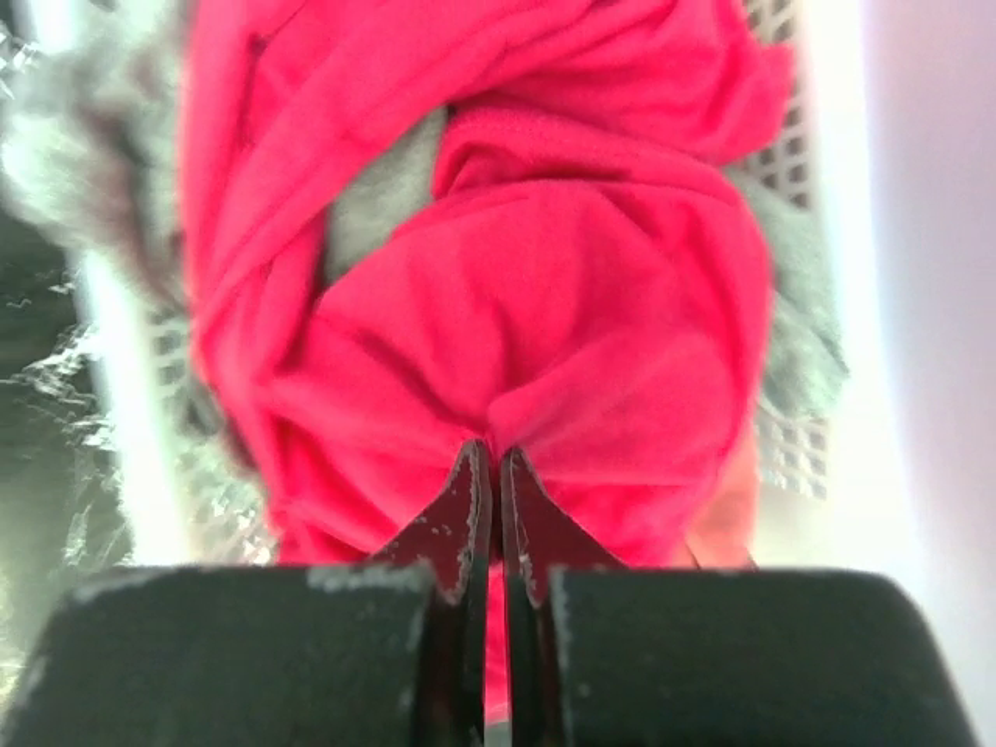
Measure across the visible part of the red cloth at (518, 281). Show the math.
Actual size ≈ 18.4 cm
Endpoints: (188, 280), (767, 282)
Size in pixels = √((767 − 188)² + (282 − 280)²) = 579 px
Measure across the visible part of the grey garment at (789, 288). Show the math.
Actual size ≈ 8.2 cm
Endpoints: (775, 193), (809, 418)
Size in pixels = √((809 − 775)² + (418 − 193)²) = 228 px
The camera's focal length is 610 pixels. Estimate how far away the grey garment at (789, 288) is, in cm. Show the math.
Distance from the camera = focal length × actual size / size in pixels = 610 × 8.2 / 228 = 21.9 cm
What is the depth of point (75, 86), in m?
0.17
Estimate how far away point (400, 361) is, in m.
0.18
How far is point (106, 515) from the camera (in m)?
0.31
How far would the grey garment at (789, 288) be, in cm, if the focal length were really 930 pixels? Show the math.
Distance from the camera = focal length × actual size / size in pixels = 930 × 8.2 / 228 = 33.4 cm
